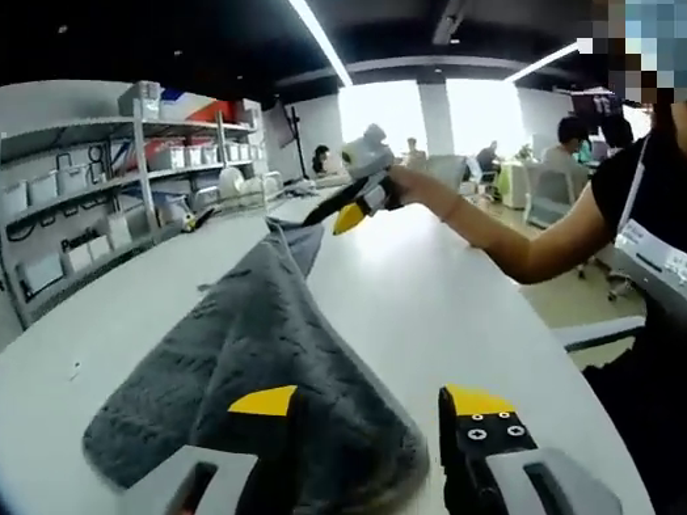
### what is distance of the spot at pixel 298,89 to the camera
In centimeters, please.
549.7 cm.

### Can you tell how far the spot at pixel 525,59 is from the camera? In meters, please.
3.335 m.

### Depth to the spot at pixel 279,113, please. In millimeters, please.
2033 mm.

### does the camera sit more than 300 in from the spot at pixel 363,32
No.

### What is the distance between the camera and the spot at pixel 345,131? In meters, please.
6.045 m.

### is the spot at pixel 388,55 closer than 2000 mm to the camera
No.

